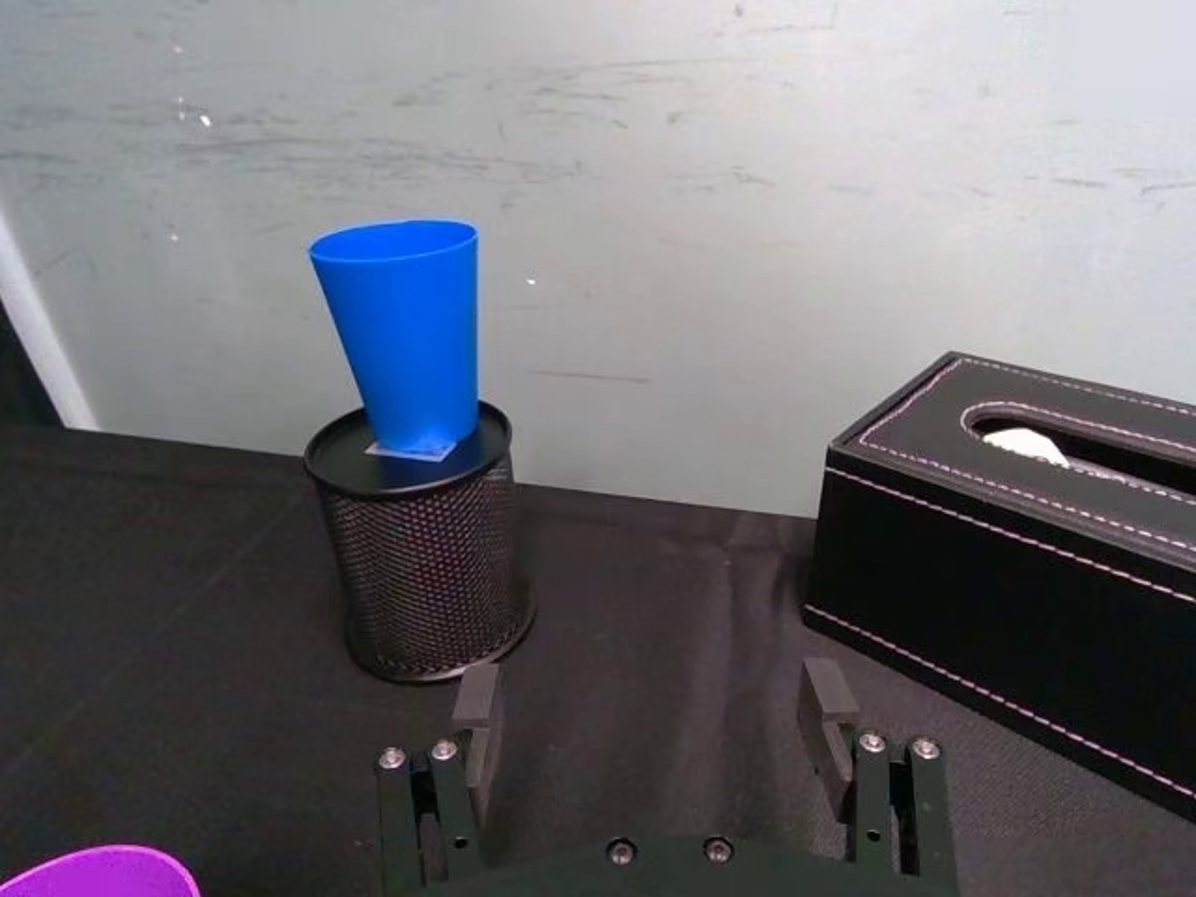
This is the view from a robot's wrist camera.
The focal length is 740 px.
(1) Ignore everything else; how wide is the blue cup at (397, 279)? Roughly is fine. Write numbers in words.
Solution: Five centimetres.
(2) Longest side of the blue cup at (397, 279) — how long? Roughly is fine. Write numbers in words.
Solution: Nine centimetres.
(3) Farther one, the purple cup at (146, 868) or the blue cup at (397, 279)?
Solution: The blue cup.
